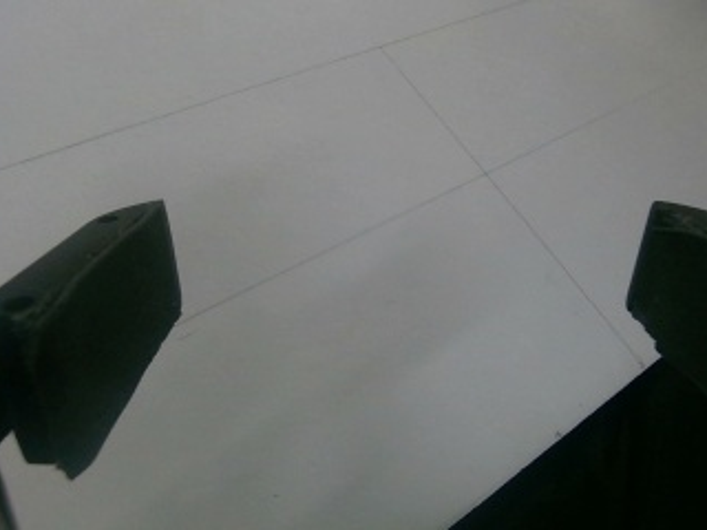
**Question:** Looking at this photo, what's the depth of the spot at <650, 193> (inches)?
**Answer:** 9.1in

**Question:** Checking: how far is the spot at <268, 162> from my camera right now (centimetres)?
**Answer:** 21.0cm

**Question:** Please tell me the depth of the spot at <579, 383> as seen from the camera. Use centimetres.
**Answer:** 18.2cm

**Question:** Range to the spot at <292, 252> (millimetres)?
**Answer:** 192mm

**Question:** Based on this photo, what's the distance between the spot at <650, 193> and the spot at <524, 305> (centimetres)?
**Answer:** 10.0cm

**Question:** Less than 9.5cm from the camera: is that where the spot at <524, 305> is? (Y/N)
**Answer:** N

